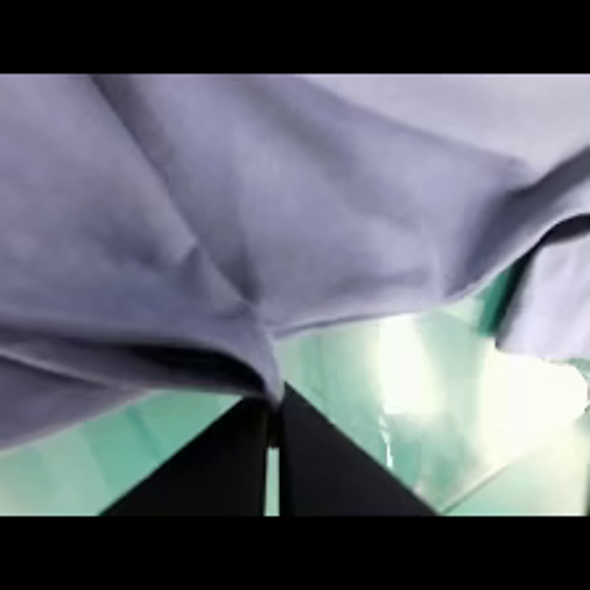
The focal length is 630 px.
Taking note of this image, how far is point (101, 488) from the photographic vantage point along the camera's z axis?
229mm

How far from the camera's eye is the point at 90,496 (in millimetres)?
228
